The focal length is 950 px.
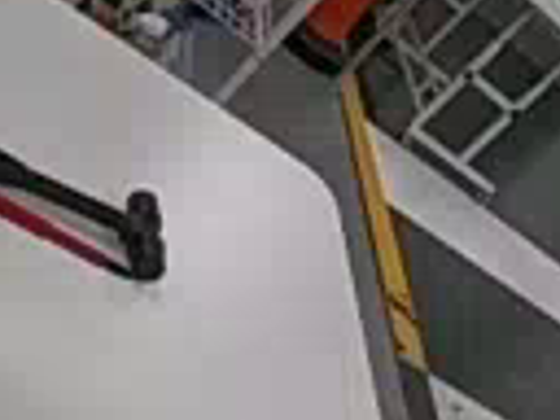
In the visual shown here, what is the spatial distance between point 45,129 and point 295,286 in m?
0.225

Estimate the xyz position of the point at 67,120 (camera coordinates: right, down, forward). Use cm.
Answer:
(-15.2, -6.4, 69.0)

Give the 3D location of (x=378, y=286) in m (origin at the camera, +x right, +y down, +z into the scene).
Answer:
(0.280, 0.218, 2.673)

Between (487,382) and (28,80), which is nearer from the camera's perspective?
(28,80)

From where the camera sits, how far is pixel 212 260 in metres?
0.690

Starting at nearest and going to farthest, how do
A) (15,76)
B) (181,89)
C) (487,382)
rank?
1. (15,76)
2. (181,89)
3. (487,382)

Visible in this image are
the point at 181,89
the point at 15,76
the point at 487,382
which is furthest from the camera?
the point at 487,382

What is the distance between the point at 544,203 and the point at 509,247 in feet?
3.134

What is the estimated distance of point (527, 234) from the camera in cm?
402.7

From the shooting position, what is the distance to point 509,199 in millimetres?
4160

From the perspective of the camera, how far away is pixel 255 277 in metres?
0.716

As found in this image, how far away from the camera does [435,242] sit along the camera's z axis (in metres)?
3.186

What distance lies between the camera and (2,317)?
50.8 centimetres

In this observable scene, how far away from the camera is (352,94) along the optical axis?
3623mm

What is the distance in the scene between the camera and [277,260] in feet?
2.490

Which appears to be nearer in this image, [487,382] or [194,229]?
[194,229]

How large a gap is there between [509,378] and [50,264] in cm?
247.0

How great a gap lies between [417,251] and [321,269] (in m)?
2.286

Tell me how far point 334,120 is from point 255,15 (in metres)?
1.956

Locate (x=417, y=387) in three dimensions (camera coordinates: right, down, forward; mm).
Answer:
(356, 457, 2421)

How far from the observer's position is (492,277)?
334.2 centimetres

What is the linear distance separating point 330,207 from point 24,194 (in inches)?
14.58

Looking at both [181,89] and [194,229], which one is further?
[181,89]
